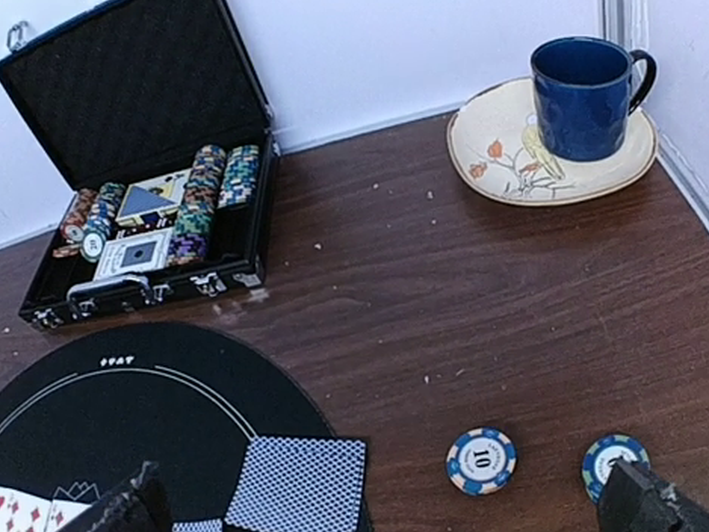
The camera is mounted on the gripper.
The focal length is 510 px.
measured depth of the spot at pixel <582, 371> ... 31.4 cm
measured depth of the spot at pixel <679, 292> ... 32.3 cm
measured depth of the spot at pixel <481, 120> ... 48.8 cm
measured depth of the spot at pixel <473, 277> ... 39.2 cm
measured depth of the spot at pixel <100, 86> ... 51.4 cm
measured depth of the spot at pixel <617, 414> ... 28.6 cm
